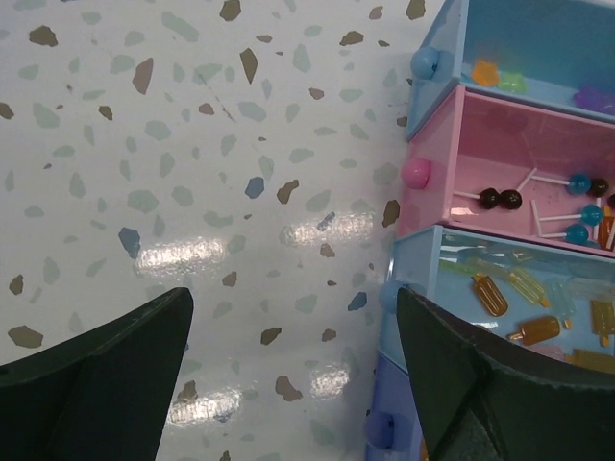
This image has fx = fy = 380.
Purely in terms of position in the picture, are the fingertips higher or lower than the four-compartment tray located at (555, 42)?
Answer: Lower
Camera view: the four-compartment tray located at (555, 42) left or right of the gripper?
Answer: Right
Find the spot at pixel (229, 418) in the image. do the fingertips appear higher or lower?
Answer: Higher
